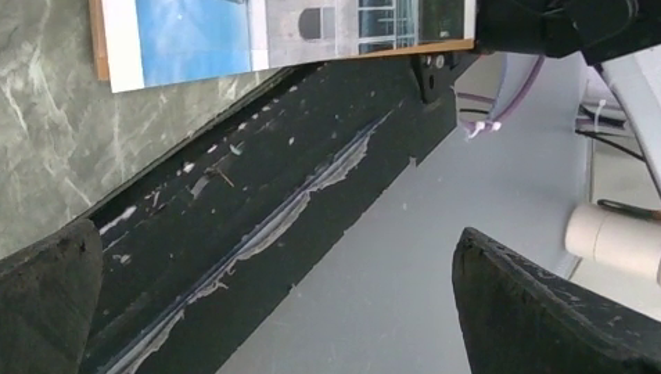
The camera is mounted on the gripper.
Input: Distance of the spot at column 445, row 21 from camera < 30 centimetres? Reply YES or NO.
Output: NO
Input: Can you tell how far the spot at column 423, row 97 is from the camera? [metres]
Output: 0.442 metres
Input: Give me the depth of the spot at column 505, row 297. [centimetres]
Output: 11.3 centimetres
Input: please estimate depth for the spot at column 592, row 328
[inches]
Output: 3.4 inches
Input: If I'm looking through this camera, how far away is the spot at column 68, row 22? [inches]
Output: 8.9 inches
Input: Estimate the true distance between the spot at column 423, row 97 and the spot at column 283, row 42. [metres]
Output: 0.169 metres
